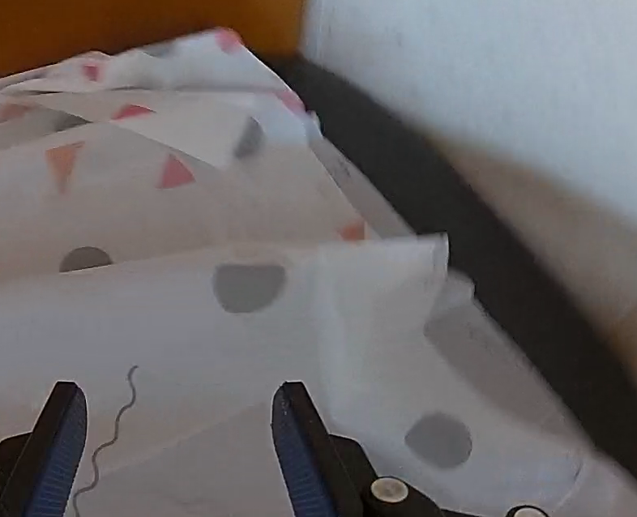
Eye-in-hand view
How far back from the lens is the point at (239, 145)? Around 31.2 centimetres.
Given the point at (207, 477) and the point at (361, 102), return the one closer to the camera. The point at (207, 477).
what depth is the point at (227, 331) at Around 20.4 centimetres.
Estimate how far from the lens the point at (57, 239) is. Around 25.4 centimetres.
